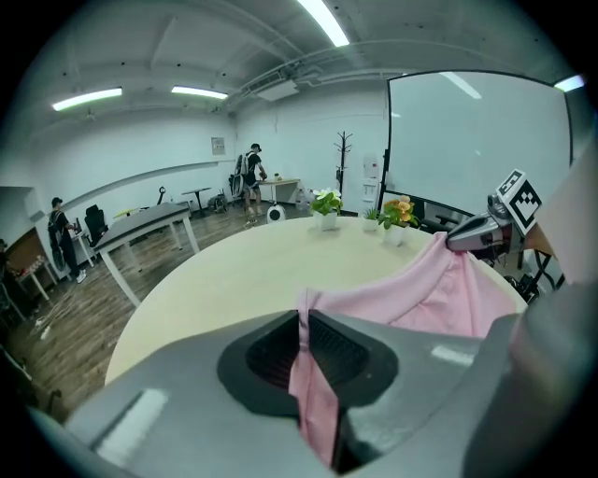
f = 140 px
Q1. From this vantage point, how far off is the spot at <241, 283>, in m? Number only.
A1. 0.272

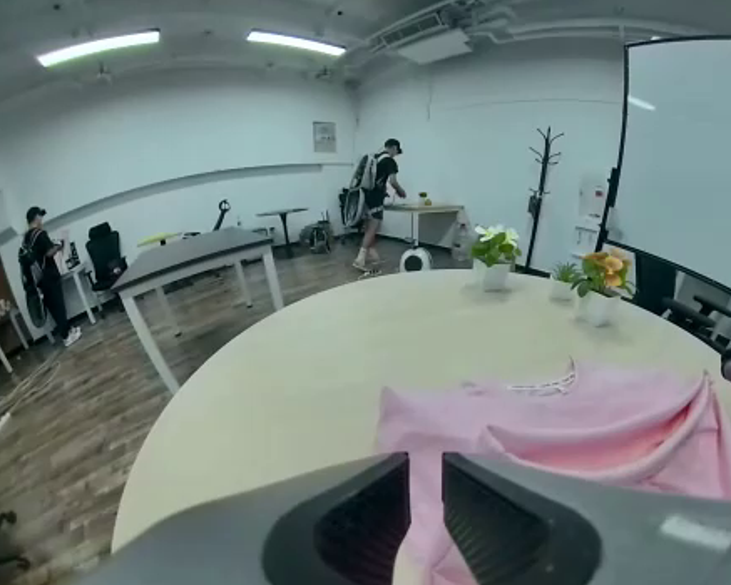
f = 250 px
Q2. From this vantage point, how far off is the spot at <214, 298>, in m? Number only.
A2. 2.795

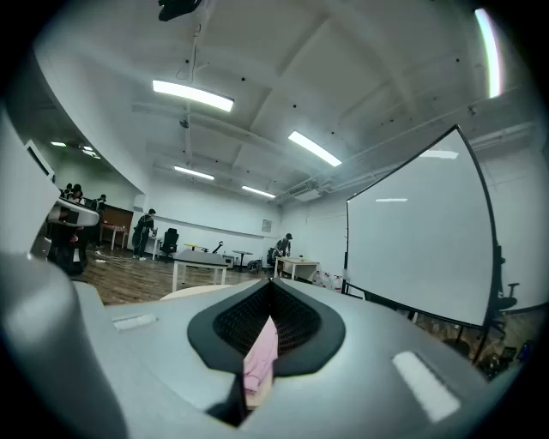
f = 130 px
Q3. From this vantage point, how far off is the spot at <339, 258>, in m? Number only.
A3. 3.069

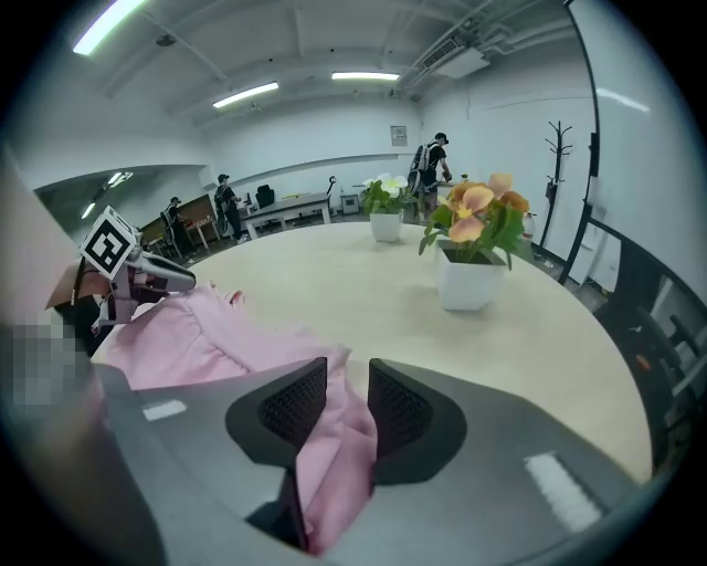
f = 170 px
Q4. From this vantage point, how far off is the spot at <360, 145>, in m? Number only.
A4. 3.576

